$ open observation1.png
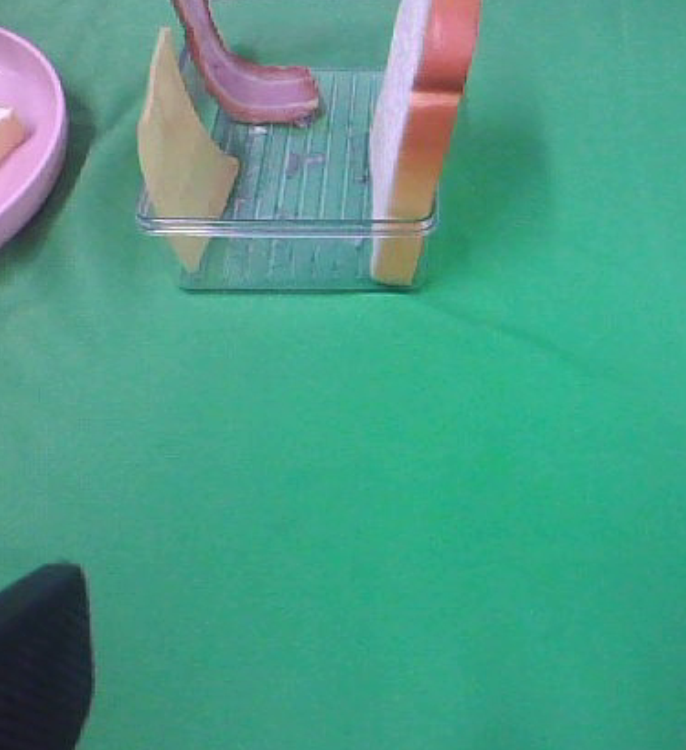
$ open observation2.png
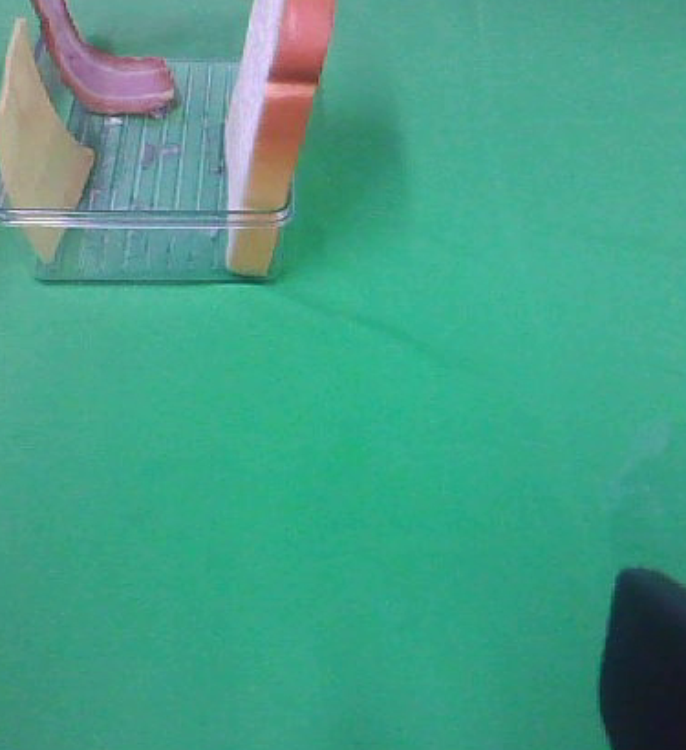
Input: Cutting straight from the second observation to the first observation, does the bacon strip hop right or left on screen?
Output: right
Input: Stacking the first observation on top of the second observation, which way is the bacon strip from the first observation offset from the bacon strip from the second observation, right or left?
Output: right
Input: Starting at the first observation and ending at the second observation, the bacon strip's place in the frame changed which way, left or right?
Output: left
